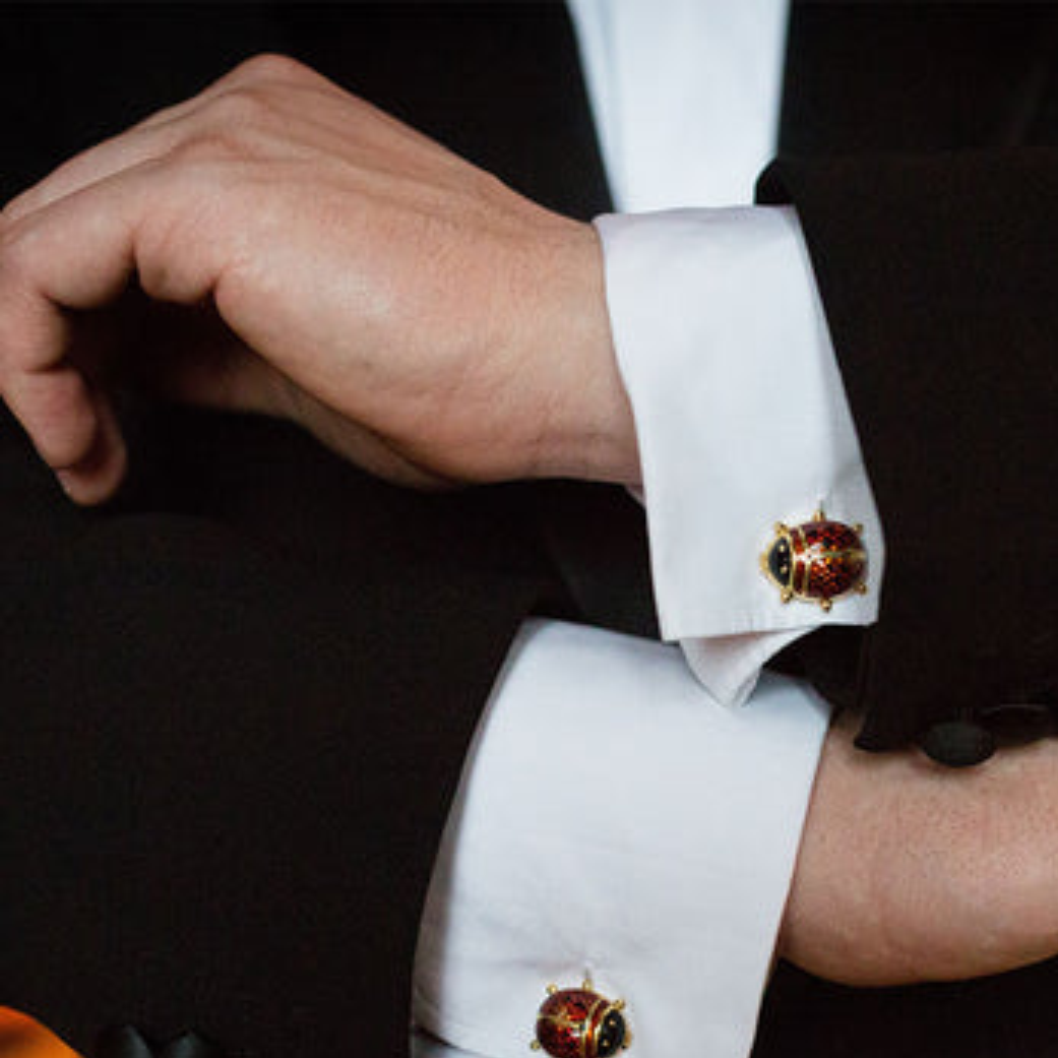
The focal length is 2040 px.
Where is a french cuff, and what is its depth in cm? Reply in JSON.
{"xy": [617, 873], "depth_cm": 41.3}
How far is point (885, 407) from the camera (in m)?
0.371
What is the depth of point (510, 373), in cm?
39.1
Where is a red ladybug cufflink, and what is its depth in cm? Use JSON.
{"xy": [818, 559], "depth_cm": 39.2}
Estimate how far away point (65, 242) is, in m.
0.398
